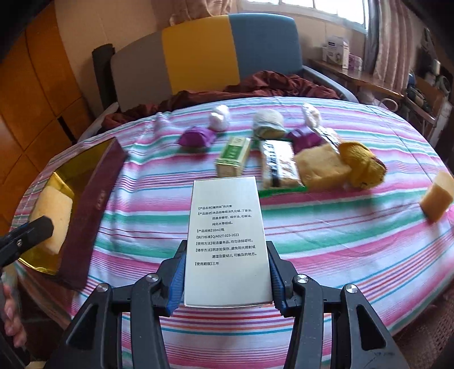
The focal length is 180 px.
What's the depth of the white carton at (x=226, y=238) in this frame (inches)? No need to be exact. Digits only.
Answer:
4
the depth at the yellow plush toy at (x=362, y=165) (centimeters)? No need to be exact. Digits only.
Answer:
18
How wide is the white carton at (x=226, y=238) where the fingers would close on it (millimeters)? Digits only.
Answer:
49
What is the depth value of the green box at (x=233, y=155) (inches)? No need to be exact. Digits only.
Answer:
9
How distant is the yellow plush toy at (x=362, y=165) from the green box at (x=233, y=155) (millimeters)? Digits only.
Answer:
177
